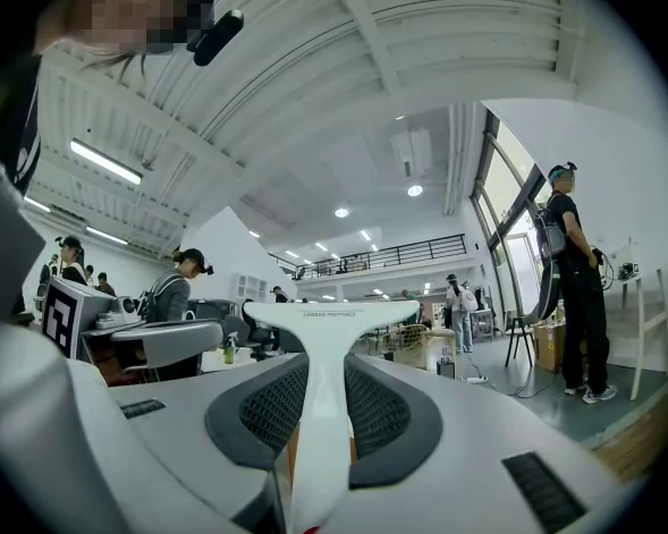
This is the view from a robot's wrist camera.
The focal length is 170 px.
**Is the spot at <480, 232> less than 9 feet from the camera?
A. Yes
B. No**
B.

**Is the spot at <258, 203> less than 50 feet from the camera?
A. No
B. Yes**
B.

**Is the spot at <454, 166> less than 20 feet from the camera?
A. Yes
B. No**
A.

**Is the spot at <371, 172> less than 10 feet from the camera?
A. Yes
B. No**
B.

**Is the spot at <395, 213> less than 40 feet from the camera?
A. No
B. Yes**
B.

